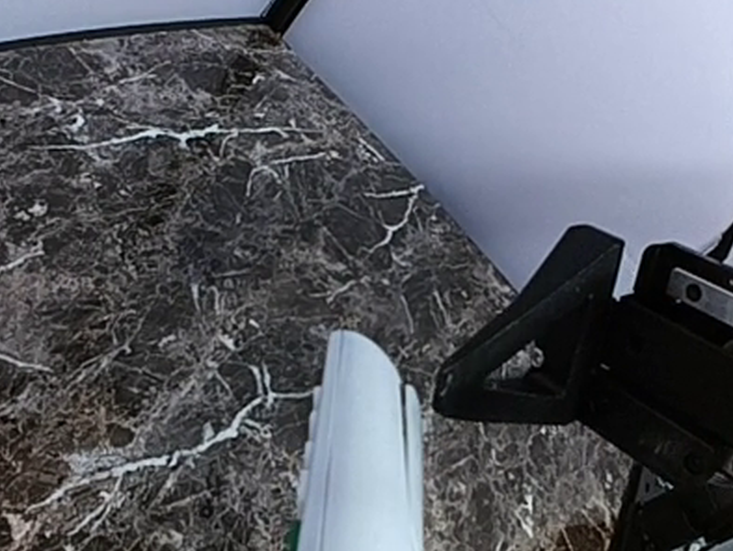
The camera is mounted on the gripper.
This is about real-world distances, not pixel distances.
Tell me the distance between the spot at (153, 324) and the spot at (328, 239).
roughly 21.3 cm
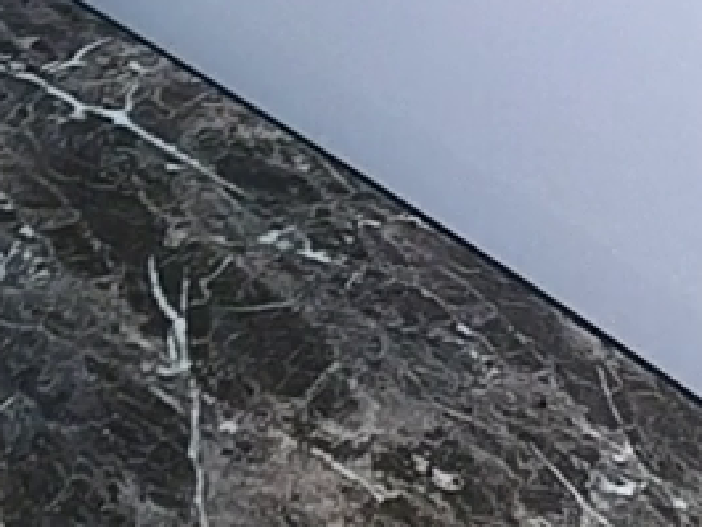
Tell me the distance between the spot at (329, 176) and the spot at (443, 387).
roughly 17.7 cm
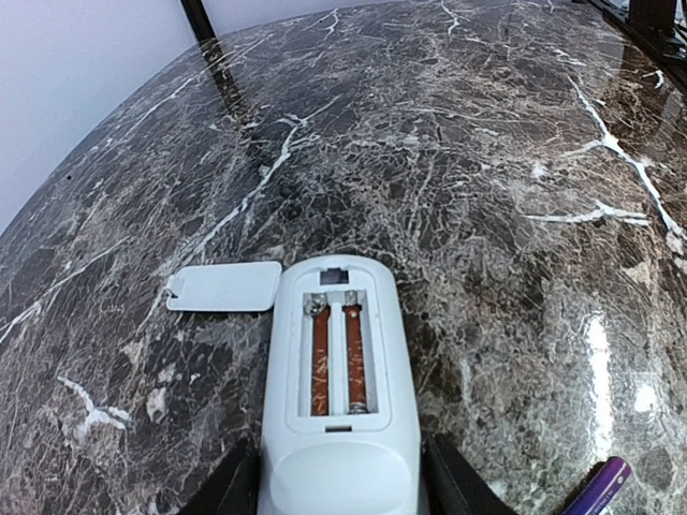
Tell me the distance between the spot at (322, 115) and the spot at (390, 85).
roughly 6.4 cm
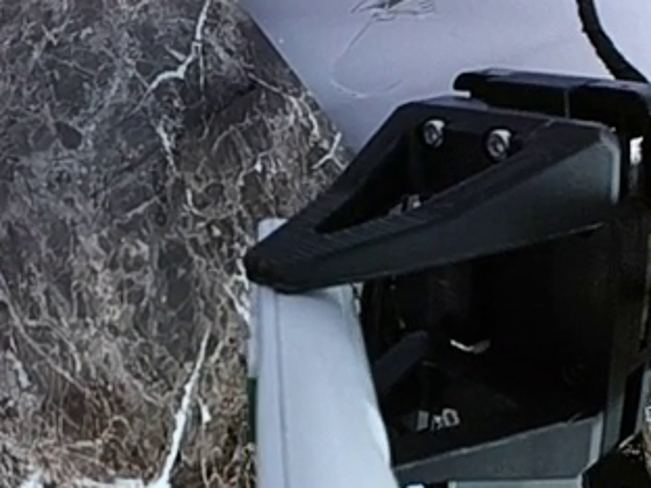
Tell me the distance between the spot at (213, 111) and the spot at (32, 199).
roughly 19.0 cm
